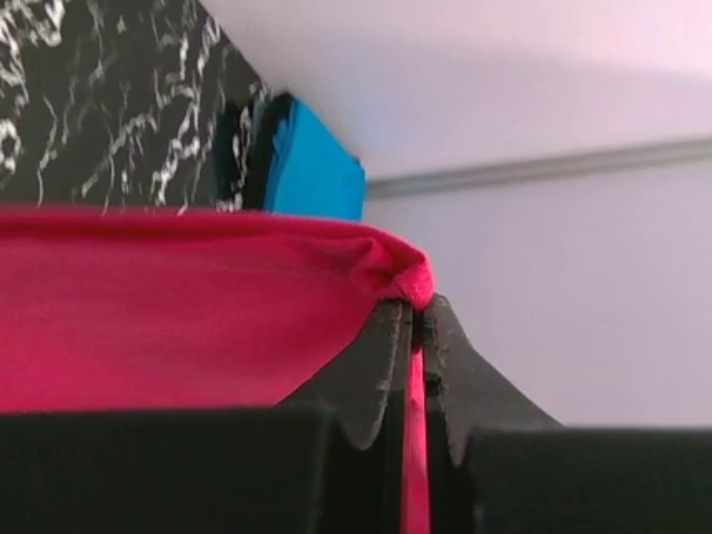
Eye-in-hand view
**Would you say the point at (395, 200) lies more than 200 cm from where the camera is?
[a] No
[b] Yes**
a

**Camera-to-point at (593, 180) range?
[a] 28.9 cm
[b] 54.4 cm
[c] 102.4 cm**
c

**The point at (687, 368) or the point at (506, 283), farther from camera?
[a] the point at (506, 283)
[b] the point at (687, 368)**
a

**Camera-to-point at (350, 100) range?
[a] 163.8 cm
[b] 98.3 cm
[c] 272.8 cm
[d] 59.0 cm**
b

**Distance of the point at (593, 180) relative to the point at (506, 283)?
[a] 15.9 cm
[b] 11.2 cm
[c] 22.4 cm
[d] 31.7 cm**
c

